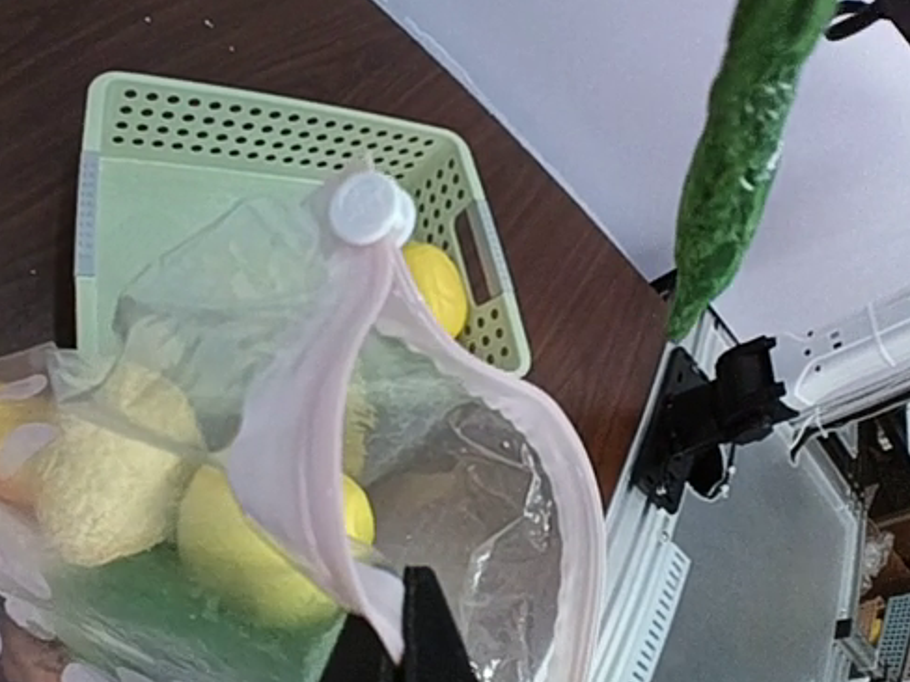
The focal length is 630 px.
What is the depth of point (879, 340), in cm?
40.9
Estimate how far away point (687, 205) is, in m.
0.18
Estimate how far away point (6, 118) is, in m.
0.39
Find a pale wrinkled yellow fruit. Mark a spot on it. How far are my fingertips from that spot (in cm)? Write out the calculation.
Where the fingertips would meet: at (398, 594), depth ≈ 9.3 cm
Pale wrinkled yellow fruit: at (437, 276), depth ≈ 45.2 cm
Ahead = object depth - fingertip depth = 45.2 - 9.3 = 35.9 cm
Right of the fingertips ≈ 3.1 cm
Down from the fingertips ≈ -4.7 cm
Distance = √(ahead² + right² + down²) = √(35.9² + 3.1² + (-4.7)²) = 36.3 cm
